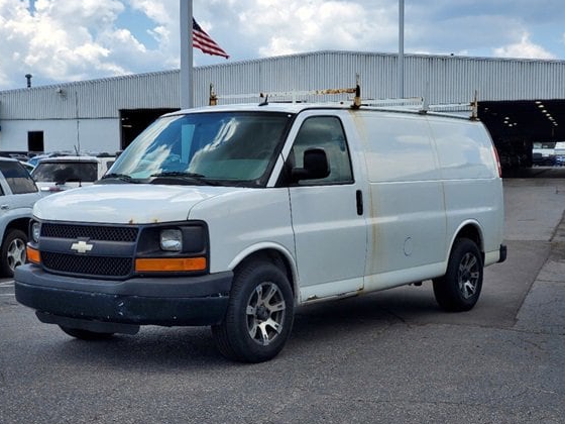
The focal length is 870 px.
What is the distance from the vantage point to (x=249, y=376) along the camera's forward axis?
630 cm

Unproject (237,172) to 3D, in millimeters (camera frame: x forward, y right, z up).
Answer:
(7004, -360, 320)

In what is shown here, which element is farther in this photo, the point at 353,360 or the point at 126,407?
the point at 353,360

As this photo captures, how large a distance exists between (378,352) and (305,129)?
6.43 ft

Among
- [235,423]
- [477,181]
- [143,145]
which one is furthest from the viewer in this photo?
[477,181]

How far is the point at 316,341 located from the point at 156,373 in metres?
1.73

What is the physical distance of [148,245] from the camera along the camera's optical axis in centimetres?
623

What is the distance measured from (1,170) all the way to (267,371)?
746cm

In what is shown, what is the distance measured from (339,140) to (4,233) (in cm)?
650

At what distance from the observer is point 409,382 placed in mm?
6182

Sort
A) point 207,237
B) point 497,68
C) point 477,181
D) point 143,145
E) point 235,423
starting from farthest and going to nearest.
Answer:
1. point 497,68
2. point 477,181
3. point 143,145
4. point 207,237
5. point 235,423

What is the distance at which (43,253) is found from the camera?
678 cm

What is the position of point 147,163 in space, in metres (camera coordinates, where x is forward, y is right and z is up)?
(7.48, -1.15, 0.42)

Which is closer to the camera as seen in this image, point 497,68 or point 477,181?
point 477,181

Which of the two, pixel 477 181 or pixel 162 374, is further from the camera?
pixel 477 181

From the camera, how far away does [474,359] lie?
692 centimetres

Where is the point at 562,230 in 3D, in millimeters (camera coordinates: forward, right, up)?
(19693, 6291, -419)

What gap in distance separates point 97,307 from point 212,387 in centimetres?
104

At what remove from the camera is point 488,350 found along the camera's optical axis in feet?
23.9

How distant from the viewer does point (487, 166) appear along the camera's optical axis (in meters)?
9.98

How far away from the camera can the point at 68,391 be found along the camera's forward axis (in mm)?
5851

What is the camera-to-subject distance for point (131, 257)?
6234 mm

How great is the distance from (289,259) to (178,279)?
3.60 feet
